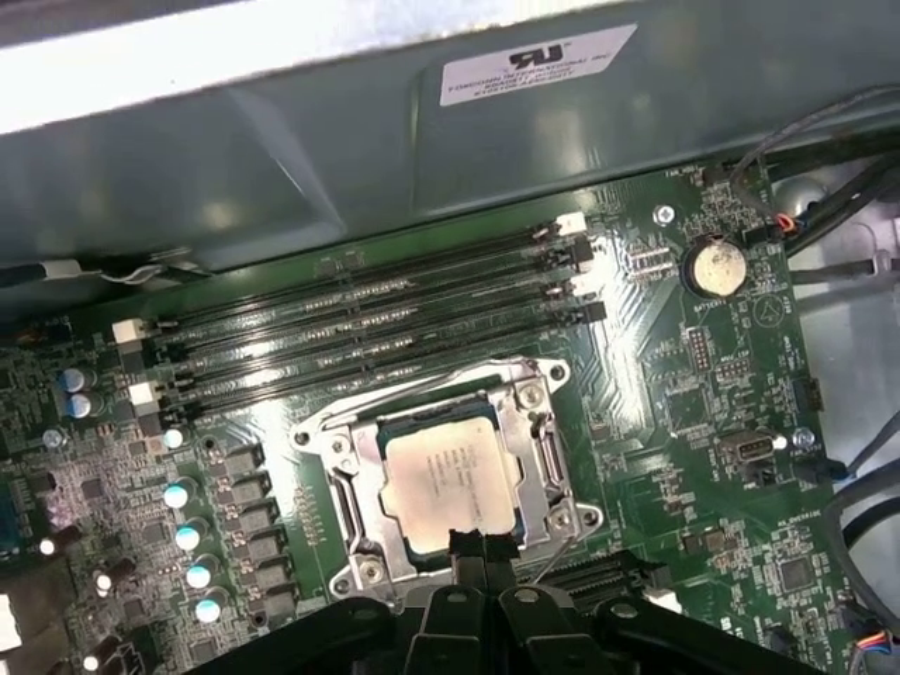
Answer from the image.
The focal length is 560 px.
**Question:** Please work out how wide the coin battery at column 715, row 263 is.
A: 2.4 centimeters
B: 5.1 centimeters
**Answer:** A

**Question:** What distance is the coin battery at column 715, row 263 from the camera at?
A: 20.3 centimeters
B: 37.3 centimeters
C: 126.9 centimeters
D: 68.9 centimeters
**Answer:** A

**Question:** Depth to the cpu at column 443, row 478, please.
A: 39.4 centimeters
B: 9.8 centimeters
C: 4.9 centimeters
D: 19.6 centimeters
**Answer:** D

